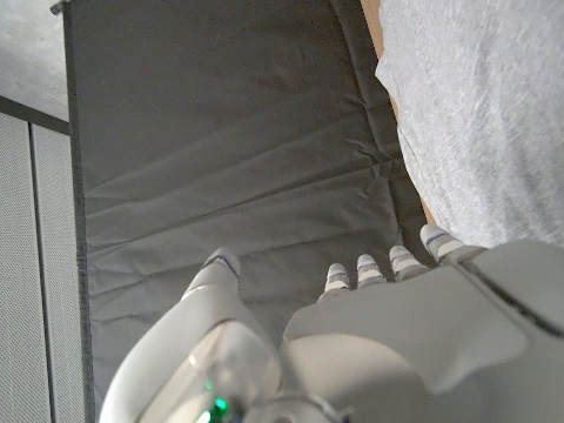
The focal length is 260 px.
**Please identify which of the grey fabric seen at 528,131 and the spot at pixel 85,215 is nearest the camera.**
The grey fabric seen at 528,131

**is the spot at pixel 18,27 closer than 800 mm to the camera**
No

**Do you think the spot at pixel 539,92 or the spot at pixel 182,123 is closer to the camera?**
The spot at pixel 539,92

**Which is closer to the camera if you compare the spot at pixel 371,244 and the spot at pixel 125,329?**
The spot at pixel 371,244

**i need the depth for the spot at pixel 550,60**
115 mm

